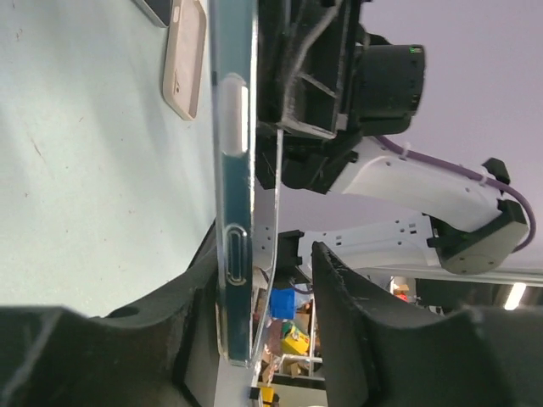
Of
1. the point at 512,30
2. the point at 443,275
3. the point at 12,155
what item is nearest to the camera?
the point at 12,155

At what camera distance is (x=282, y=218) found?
0.89 m

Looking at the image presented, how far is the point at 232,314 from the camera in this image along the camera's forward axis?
0.10 m

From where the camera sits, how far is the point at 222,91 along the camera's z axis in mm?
77

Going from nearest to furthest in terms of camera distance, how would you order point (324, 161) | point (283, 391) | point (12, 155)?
1. point (12, 155)
2. point (324, 161)
3. point (283, 391)

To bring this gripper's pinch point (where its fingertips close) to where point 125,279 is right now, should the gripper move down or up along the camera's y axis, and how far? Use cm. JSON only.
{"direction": "down", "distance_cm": 4.9}

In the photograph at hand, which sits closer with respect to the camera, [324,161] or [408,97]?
[408,97]

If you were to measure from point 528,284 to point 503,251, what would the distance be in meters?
0.68

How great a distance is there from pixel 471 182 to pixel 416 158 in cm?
6.9

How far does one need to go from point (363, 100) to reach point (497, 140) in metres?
0.63

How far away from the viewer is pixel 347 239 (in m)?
0.50

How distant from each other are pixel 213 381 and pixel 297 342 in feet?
3.24

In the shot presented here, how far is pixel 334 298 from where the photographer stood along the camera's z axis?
0.273 ft

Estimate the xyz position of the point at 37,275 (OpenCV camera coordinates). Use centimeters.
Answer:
(-14.9, 4.4, 20.6)

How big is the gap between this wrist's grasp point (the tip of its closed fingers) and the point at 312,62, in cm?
9.5

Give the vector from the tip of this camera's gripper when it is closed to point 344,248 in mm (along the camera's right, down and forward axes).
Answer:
(106, 45, 345)

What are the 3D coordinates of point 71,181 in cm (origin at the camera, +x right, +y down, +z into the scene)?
(-14.2, -1.7, 23.0)

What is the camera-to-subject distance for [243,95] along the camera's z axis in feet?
0.26

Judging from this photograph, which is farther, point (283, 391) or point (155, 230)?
point (283, 391)

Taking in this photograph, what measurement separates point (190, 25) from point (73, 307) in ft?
1.12

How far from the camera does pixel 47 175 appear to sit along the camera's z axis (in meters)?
0.21

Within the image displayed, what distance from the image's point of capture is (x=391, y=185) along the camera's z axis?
1.119 feet

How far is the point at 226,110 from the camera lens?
0.08 meters

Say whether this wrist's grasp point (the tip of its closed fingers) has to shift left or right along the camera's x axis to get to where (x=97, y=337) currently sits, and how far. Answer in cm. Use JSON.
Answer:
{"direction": "left", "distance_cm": 2.1}

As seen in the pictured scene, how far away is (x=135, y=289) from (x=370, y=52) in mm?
293

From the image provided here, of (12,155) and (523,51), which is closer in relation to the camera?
(12,155)

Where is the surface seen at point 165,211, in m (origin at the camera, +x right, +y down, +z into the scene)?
(-0.122, 0.006, 0.369)
